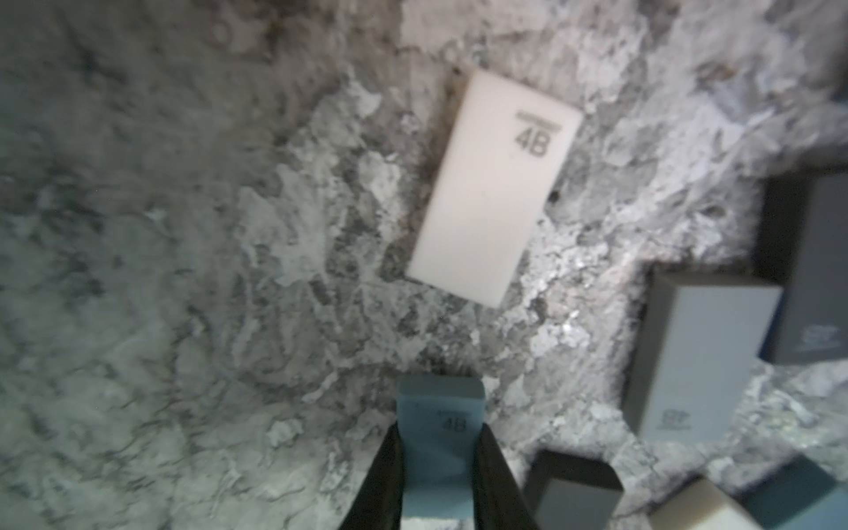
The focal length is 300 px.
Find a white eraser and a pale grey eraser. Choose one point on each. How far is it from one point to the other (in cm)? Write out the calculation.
White eraser: at (513, 133), depth ~ 6.1 cm
Pale grey eraser: at (708, 317), depth ~ 7.1 cm
Difference across the image ~ 6.2 cm
Depth difference = 7.1 - 6.1 = 1.0 cm
Straight-line distance = sqrt(difference across the image**2 + depth difference**2) = sqrt(6.2**2 + 1.0**2) = 6.3 cm
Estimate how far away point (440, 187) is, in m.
0.07
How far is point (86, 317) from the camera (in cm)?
9.0
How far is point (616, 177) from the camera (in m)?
0.07
